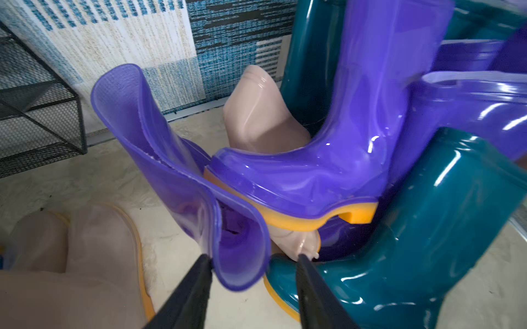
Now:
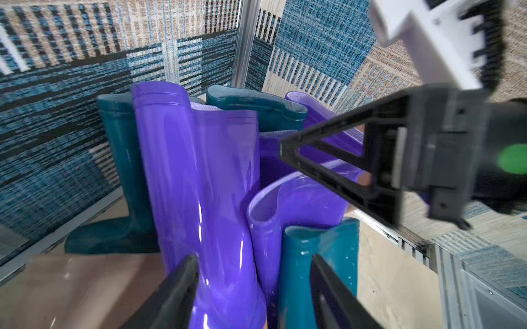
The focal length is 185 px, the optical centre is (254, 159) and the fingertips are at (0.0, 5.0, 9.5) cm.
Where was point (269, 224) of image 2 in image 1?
[447, 90]
